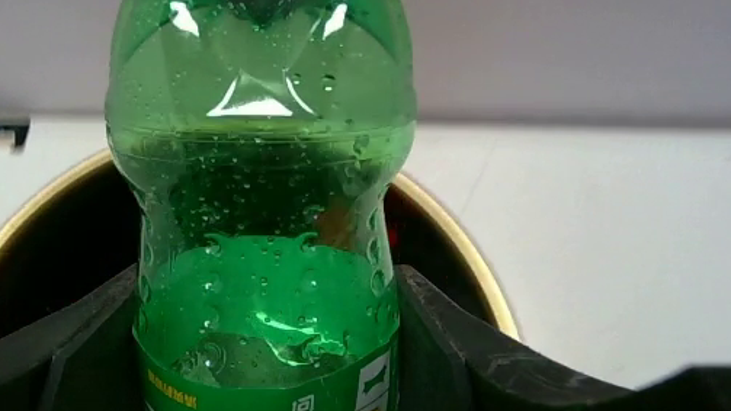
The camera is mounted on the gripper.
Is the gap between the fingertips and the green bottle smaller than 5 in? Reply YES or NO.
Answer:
YES
